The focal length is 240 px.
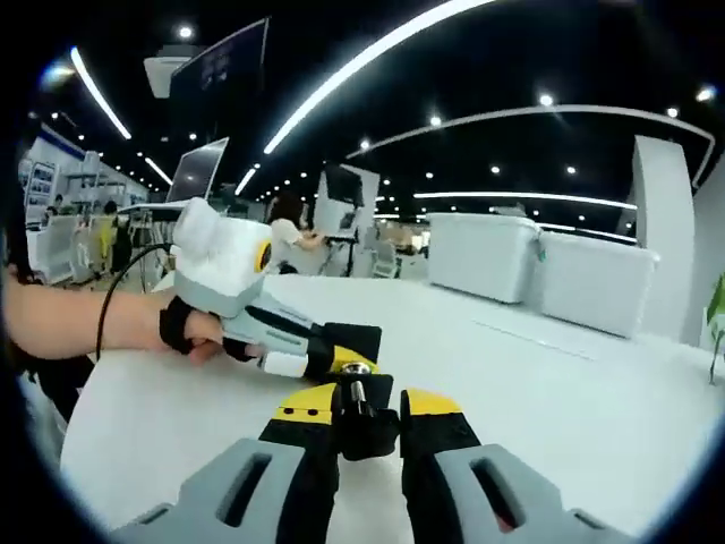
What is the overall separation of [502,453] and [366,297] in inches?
20.31

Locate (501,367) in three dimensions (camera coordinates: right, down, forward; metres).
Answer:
(0.162, 0.121, 0.254)

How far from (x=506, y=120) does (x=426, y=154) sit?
5.771ft

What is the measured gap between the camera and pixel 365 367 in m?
0.162

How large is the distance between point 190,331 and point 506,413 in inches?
10.58

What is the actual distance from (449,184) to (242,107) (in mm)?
4042

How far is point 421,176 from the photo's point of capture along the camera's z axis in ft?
15.512

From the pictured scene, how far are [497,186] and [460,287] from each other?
14.165 ft

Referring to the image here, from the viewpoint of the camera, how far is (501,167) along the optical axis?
3619 mm

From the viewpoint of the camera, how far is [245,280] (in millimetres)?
147

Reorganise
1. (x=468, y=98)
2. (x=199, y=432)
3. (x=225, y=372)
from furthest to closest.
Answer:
(x=468, y=98) > (x=225, y=372) > (x=199, y=432)

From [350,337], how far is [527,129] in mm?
3860

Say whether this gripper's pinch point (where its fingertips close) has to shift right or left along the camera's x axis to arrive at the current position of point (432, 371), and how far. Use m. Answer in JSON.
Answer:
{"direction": "right", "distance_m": 0.054}

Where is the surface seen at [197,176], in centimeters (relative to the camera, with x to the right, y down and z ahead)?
(-57.4, -31.5, 58.0)

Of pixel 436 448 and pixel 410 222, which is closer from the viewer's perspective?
pixel 436 448

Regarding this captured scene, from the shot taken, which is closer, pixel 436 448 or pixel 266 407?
pixel 436 448

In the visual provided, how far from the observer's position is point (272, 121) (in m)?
2.885

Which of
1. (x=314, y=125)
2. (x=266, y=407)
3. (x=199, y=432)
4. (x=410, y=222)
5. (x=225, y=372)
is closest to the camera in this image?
(x=199, y=432)

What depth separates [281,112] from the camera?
8.801 ft

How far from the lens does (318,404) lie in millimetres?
84

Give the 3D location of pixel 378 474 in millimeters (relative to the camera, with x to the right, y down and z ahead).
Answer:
(3, 115, 100)

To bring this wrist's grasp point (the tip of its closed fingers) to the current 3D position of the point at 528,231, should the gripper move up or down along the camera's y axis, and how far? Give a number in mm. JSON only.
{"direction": "up", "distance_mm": 184}

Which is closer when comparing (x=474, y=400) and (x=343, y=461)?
(x=343, y=461)

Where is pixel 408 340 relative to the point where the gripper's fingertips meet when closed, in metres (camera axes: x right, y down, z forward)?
(0.039, 0.040, 0.197)

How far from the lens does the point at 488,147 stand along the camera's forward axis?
10.801 ft

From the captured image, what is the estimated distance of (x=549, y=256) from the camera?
1.833 feet

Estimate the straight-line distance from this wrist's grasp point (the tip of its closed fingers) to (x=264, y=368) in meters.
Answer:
0.091
